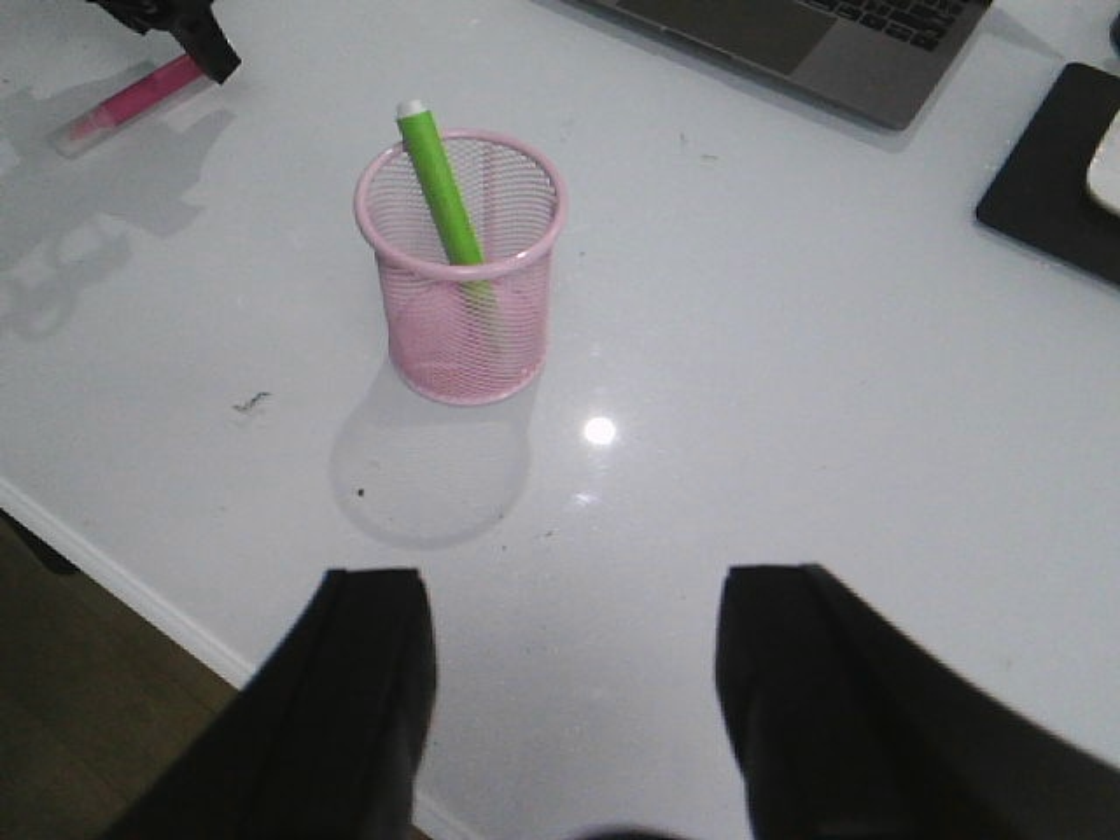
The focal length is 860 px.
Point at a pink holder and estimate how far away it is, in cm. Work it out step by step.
Location: (468, 324)
Edge pixels: (382, 288), (552, 246)
Size in the image = √((552 − 382)² + (288 − 246)²) = 175 px
Real size ≈ 7.6 cm
Distance = focal length × real size ÷ size in the image = 860 × 7.6 ÷ 175 = 37.3 cm
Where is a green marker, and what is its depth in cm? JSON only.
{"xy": [413, 118], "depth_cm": 36.1}
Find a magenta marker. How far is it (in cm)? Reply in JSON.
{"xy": [102, 121], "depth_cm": 51.7}
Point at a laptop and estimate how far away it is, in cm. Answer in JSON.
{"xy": [868, 56], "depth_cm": 58.7}
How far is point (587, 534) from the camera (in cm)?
38.5
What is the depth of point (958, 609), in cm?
37.4
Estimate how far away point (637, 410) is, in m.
0.42
